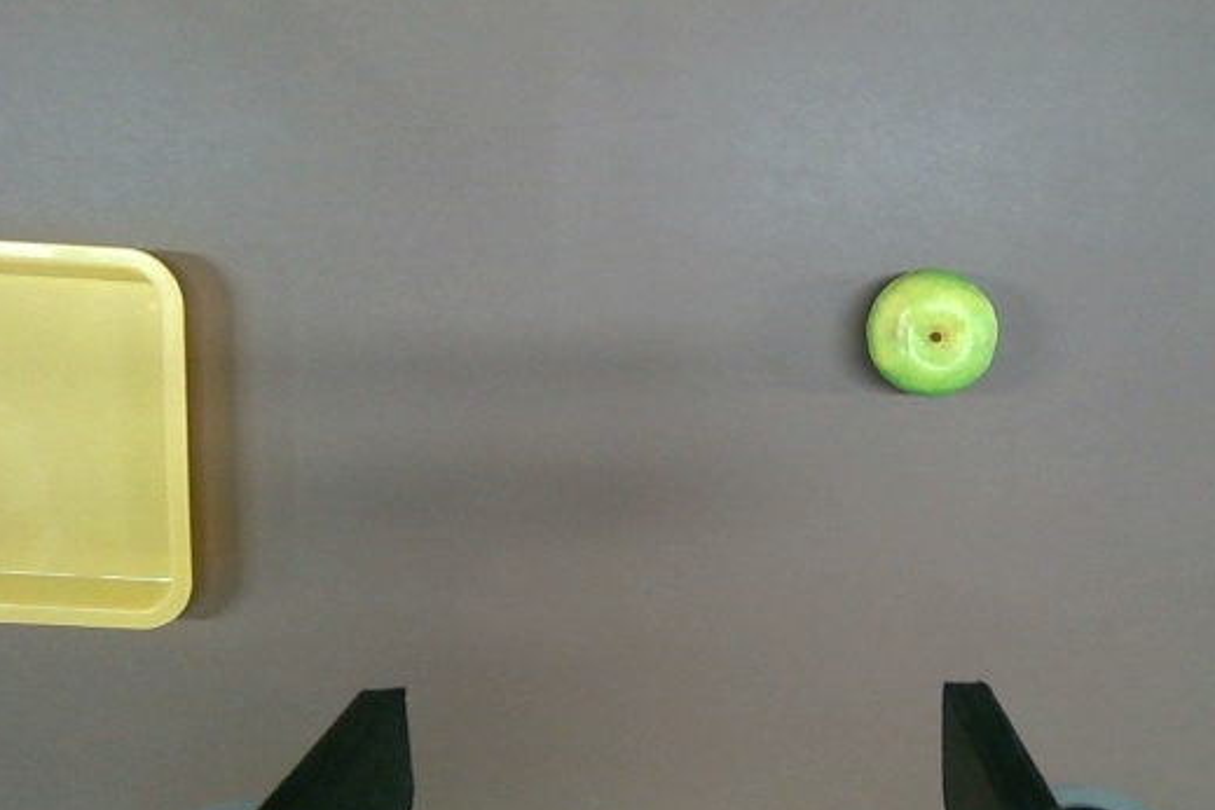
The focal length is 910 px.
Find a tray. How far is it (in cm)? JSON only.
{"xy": [76, 434], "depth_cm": 63.0}
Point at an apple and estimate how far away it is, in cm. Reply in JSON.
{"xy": [932, 333], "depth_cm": 56.5}
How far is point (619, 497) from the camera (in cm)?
64.1
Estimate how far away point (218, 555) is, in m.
0.648
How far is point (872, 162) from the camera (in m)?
0.606
